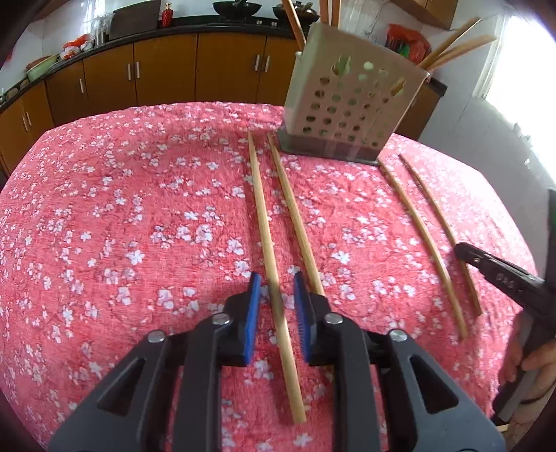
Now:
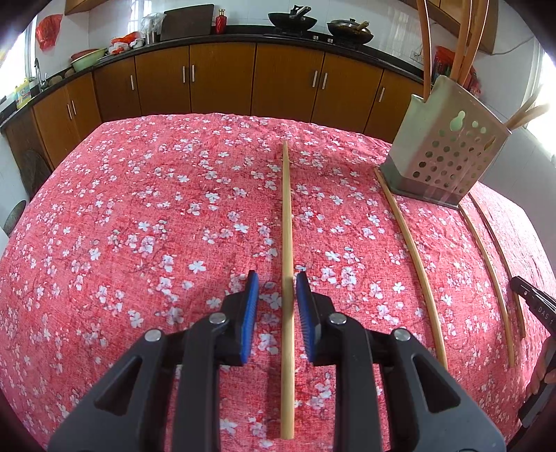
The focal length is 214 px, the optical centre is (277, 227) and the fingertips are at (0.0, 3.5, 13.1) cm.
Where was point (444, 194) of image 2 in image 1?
[351, 149]
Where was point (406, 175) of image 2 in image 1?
[294, 132]
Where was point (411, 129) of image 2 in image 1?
[295, 86]
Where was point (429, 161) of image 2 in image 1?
[318, 113]
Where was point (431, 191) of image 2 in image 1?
[332, 146]
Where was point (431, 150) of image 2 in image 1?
[317, 100]
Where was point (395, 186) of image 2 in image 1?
[287, 145]
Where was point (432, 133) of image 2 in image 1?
[311, 82]
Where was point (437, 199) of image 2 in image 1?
[343, 154]
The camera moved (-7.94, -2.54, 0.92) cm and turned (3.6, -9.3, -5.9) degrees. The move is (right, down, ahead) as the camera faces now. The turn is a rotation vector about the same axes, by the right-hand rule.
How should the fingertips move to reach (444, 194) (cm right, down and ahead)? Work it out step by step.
Match in image 1: (351, 149)
Lens distortion: too large to triangulate
Depth by eye ≈ 20.7 cm
Right of the camera ≈ 21.1 cm
Down from the camera ≈ -4.1 cm
From the fingertips = (right, down, depth) - fingertips = (21.1, -4.1, 20.7) - (0.0, 3.5, 13.1) = (21.1, -7.6, 7.6) cm
Would closing now pinch that exact spot? no
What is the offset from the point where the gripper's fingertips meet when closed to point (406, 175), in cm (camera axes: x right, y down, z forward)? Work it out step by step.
Match in image 1: (294, 132)
Lens distortion: too large to triangulate
Depth by eye ≈ 19.8 cm
Right of the camera ≈ 14.1 cm
Down from the camera ≈ -5.6 cm
From the fingertips = (right, down, depth) - fingertips = (14.1, -5.6, 19.8) - (0.0, 3.5, 13.1) = (14.1, -9.1, 6.7) cm
Would closing now pinch that exact spot? no
